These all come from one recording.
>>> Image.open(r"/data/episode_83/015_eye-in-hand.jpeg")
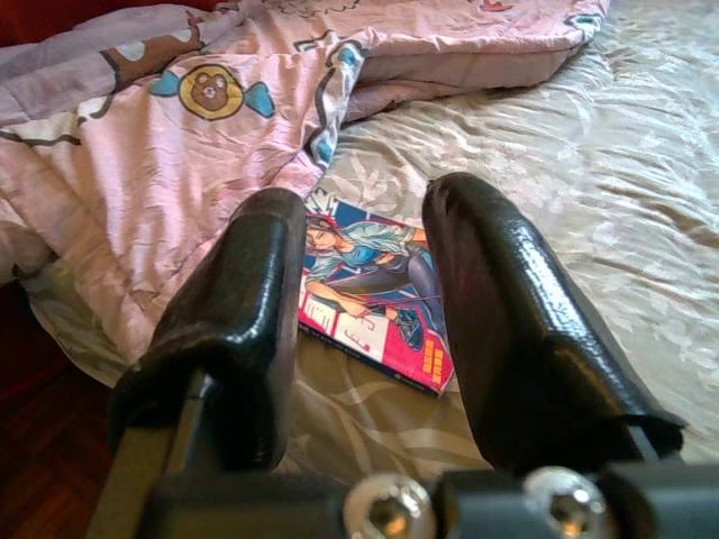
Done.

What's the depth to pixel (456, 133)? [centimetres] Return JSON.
{"value_cm": 59.2}
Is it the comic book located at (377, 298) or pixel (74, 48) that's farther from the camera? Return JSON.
{"value": "pixel (74, 48)"}
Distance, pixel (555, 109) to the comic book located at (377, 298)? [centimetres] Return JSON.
{"value_cm": 44.6}
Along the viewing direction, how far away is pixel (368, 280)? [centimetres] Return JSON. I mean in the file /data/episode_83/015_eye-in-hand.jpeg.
{"value_cm": 40.2}
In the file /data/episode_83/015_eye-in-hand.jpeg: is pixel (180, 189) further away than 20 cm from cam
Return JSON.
{"value": true}
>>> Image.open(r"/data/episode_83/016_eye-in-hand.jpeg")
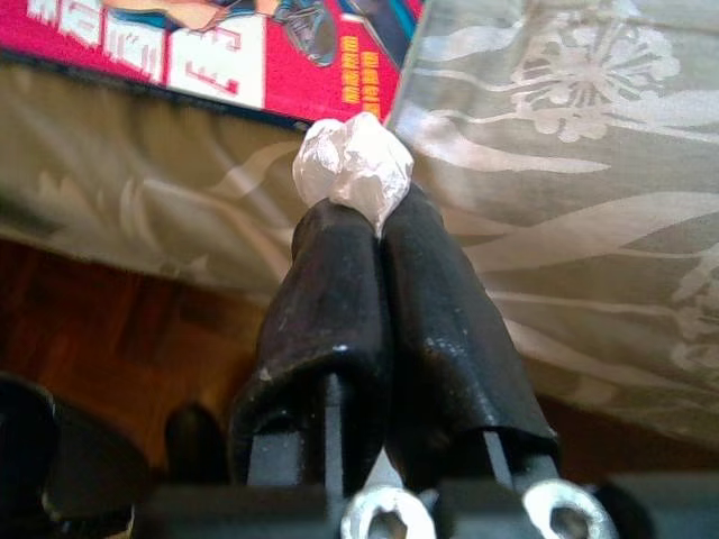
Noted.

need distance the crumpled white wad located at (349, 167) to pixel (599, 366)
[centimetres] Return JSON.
{"value_cm": 19.7}
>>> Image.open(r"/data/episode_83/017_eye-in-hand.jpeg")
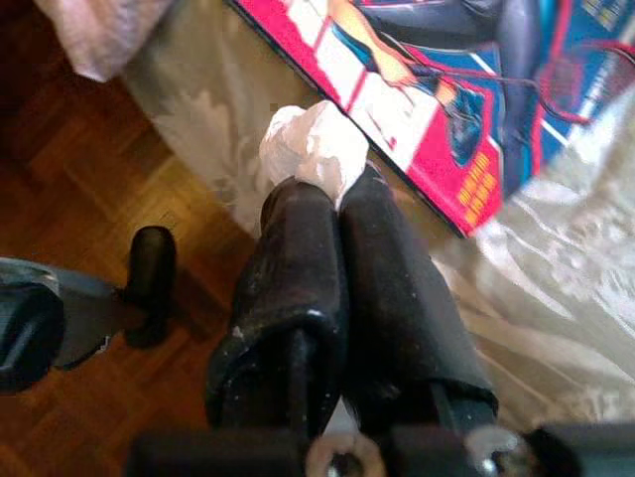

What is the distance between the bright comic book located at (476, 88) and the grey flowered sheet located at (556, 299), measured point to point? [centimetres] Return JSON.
{"value_cm": 12.8}
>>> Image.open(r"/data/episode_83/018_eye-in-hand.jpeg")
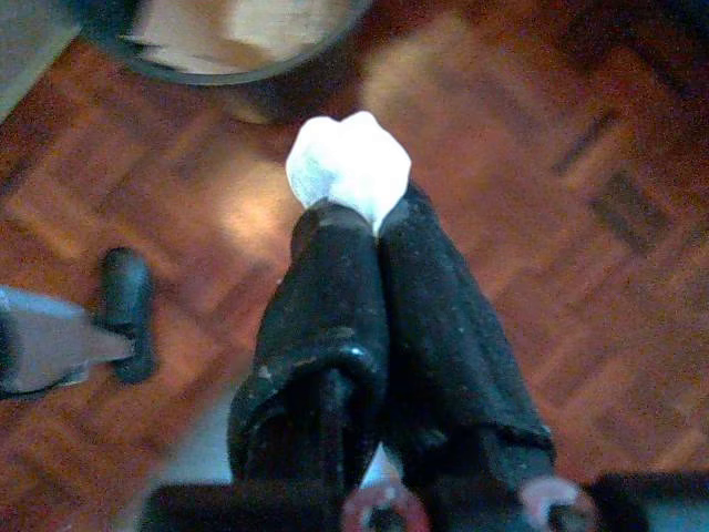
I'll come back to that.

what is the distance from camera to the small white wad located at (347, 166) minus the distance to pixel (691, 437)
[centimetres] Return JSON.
{"value_cm": -60.8}
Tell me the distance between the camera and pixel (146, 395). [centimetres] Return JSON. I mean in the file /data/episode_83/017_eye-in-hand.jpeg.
{"value_cm": 69.6}
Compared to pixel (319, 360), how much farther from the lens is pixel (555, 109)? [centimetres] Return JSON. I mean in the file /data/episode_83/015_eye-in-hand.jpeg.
{"value_cm": 27.6}
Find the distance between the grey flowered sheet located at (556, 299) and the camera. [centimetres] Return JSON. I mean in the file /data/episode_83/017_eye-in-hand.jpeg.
{"value_cm": 23.0}
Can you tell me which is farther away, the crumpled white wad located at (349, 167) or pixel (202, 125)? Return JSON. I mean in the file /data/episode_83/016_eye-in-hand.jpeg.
{"value": "pixel (202, 125)"}
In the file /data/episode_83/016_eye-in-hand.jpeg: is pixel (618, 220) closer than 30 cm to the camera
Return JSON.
{"value": true}
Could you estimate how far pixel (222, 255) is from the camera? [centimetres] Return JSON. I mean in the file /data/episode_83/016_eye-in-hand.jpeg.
{"value_cm": 24.4}
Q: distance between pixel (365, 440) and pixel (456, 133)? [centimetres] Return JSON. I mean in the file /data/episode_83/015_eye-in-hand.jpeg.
{"value_cm": 41.4}
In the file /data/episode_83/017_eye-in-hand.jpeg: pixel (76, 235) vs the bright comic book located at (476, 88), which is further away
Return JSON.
{"value": "pixel (76, 235)"}
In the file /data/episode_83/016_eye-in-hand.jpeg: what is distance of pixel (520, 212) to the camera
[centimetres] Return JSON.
{"value_cm": 18.3}
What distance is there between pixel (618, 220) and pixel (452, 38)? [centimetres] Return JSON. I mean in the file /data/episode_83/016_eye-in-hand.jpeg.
{"value_cm": 9.8}
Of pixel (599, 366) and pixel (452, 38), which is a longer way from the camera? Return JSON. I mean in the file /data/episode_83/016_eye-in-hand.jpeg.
{"value": "pixel (599, 366)"}
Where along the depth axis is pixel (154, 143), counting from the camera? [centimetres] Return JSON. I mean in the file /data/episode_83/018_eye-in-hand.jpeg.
{"value_cm": 64.6}
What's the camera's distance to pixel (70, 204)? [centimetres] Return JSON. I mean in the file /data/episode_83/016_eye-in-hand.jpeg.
{"value_cm": 25.9}
